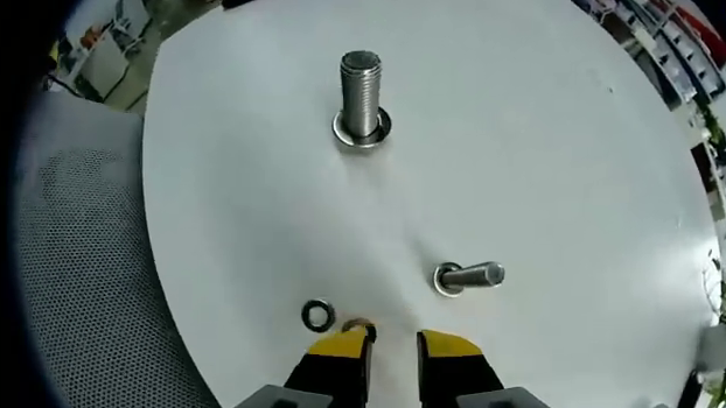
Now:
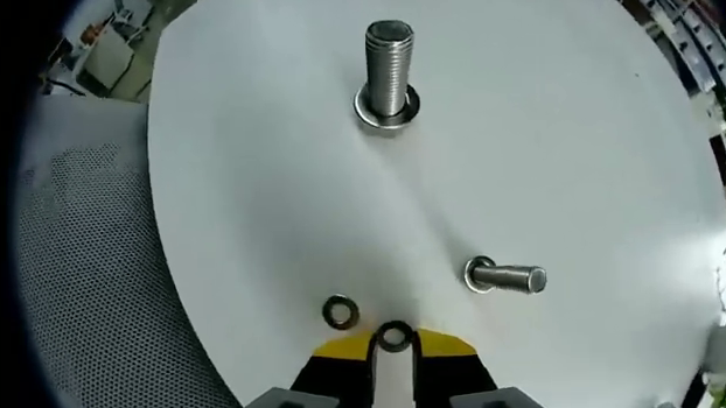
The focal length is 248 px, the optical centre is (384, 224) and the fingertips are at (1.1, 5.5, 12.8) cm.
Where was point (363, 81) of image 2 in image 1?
[340, 104]
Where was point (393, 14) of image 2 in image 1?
[370, 41]
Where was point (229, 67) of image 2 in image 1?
[218, 86]
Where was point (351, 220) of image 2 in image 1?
[328, 230]
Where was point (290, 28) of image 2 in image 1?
[275, 53]
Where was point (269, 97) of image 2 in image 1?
[254, 116]
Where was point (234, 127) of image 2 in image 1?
[221, 143]
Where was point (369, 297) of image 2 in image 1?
[344, 301]
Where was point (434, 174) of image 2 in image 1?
[405, 187]
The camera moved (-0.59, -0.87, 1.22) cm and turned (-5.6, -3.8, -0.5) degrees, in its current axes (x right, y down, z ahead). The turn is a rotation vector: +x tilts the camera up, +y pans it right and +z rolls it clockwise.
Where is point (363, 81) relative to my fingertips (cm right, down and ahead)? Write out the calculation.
In image 1: (340, 104)
Lens distortion: too large to triangulate
Estimated depth ~ 14.7 cm
Right of the camera ~ -1.4 cm
Down from the camera ~ -9.7 cm
Offset = (right, down, depth) - fingertips = (-1.4, -9.7, 14.7) - (1.1, 5.5, 12.8) = (-2.5, -15.2, 1.9) cm
If I closed now, would that point be between the fingertips? no
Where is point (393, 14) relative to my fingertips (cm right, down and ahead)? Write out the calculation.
In image 1: (370, 41)
Lens distortion: too large to triangulate
Estimated depth ~ 15.9 cm
Right of the camera ~ 0.8 cm
Down from the camera ~ -18.5 cm
Offset = (right, down, depth) - fingertips = (0.8, -18.5, 15.9) - (1.1, 5.5, 12.8) = (-0.3, -24.0, 3.1) cm
If I closed now, would that point be between the fingertips? no
